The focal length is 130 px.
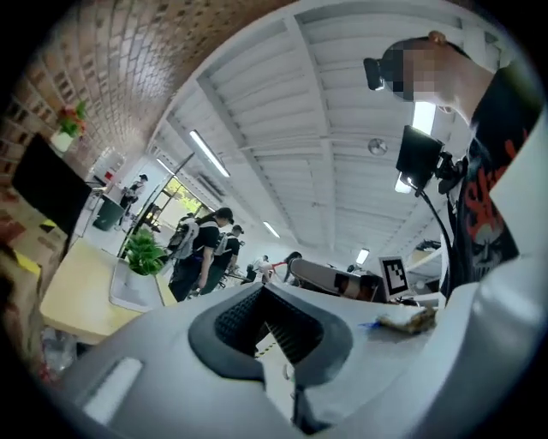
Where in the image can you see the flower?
(143, 253)

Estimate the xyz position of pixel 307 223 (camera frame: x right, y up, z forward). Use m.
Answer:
(1.002, -0.202, 4.011)

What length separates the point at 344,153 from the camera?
5.306 feet

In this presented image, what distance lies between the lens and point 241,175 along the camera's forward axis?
333.8cm

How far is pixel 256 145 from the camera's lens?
1941 mm

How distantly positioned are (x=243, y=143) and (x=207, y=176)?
2.843 meters

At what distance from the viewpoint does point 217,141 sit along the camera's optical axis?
2511 mm

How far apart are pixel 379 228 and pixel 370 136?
2.237 meters

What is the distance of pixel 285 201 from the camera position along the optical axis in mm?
3479

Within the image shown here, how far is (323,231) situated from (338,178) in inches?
92.11

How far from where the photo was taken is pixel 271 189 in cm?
316.4

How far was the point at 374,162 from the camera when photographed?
1480 millimetres

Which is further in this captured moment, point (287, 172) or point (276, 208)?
point (276, 208)

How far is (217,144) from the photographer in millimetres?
2602

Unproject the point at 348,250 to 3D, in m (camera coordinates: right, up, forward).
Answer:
(2.606, -1.228, 4.255)

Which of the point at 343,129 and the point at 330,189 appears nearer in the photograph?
the point at 343,129

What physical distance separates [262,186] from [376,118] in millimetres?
2439

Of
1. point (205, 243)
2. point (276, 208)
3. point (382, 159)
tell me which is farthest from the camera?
point (276, 208)
